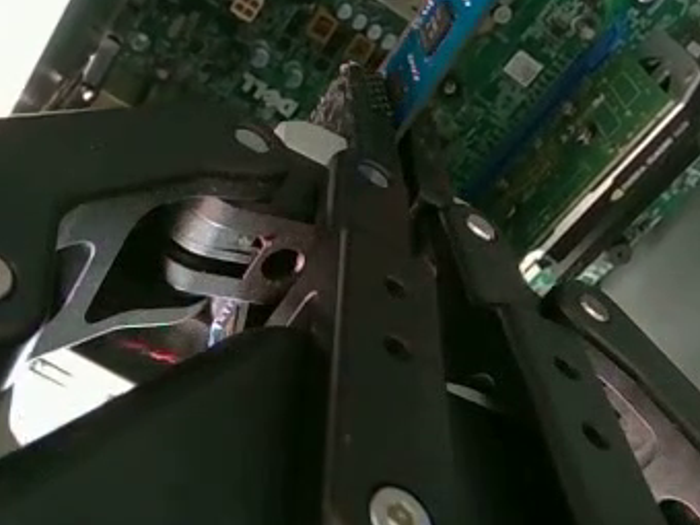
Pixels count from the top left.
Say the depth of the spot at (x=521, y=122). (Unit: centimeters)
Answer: 34.5 cm.
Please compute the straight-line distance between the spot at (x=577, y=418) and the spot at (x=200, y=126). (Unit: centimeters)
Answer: 6.1 cm.
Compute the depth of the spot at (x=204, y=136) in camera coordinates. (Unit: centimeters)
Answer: 11.1 cm.
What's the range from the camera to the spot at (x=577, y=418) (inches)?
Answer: 3.6 in.
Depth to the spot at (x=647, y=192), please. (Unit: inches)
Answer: 14.1 in.
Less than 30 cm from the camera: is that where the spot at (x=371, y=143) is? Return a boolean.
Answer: True
